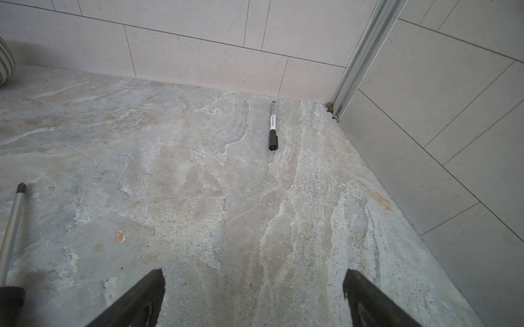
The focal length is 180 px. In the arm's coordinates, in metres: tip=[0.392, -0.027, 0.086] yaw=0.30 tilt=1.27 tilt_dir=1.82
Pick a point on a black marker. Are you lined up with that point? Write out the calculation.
Black marker: at (273, 140)
Where the gripper would land if lowered vertically: (236, 310)
Error right in the picture ≈ 0.043 m
Error up in the picture ≈ 0.207 m
Picture right, in the arm's axes = (cos(yaw), sin(yaw)) = (cos(0.30), sin(0.30)) = (0.955, 0.296)
Picture up, in the arm's axes = (-sin(yaw), cos(yaw)) = (-0.296, 0.955)
Move = error right × picture right + error up × picture up = 0.043 × (0.955, 0.296) + 0.207 × (-0.296, 0.955) = (-0.020, 0.210) m
Goal = tip + move = (0.392, -0.027) + (-0.020, 0.210) = (0.372, 0.183) m
Length of the move = √((-0.020)² + 0.210²) = 0.211 m
Lined up (within 0.02 m)? 0.211 ≥ 0.02, so no
